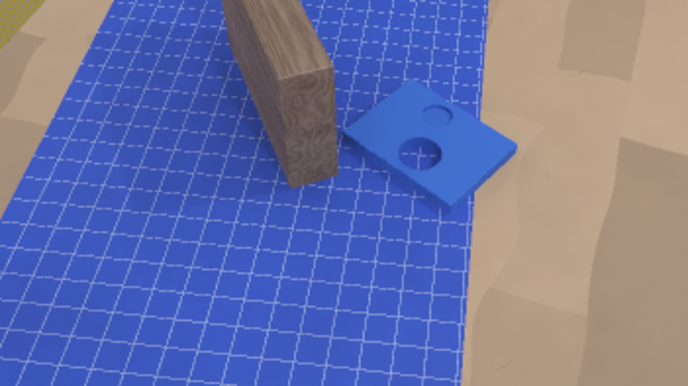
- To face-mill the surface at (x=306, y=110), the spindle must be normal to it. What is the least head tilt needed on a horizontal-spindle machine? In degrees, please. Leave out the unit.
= 0
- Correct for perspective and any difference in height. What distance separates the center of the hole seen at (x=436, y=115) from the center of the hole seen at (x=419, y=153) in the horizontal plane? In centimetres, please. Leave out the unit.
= 3.5
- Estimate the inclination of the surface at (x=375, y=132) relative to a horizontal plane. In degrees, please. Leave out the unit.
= 0
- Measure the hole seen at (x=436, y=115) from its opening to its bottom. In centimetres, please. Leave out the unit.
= 0.3
